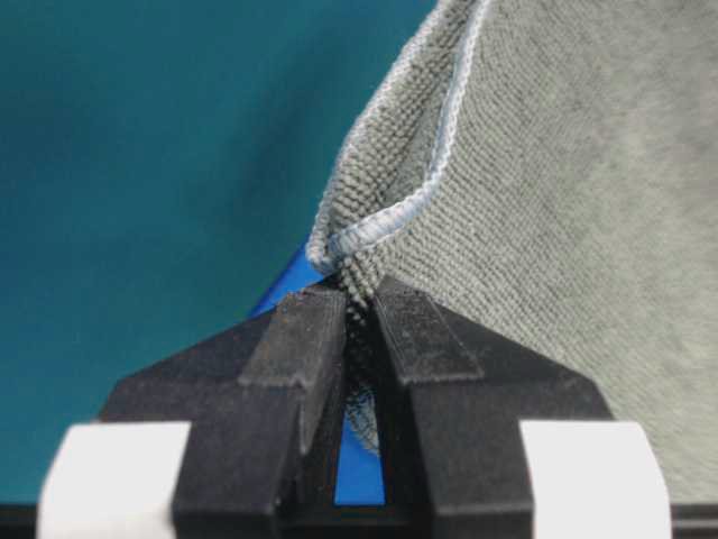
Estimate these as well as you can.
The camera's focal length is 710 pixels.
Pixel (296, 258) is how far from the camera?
It's roughly 29.7 cm from the lens.
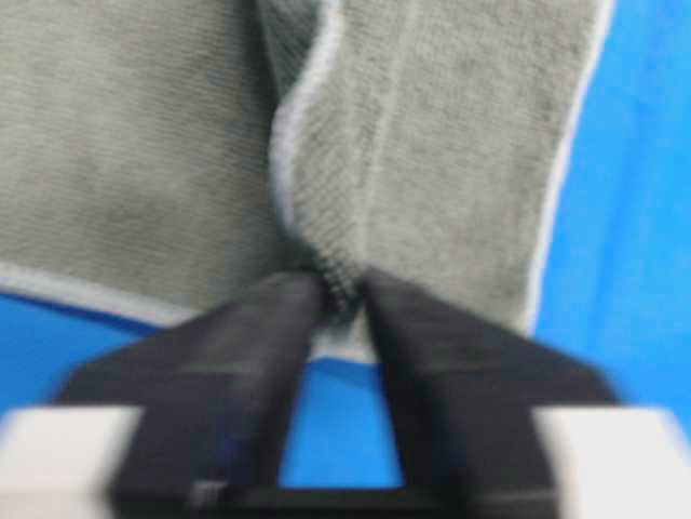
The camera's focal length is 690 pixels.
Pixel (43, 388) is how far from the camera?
It's roughly 17.8 cm from the lens.
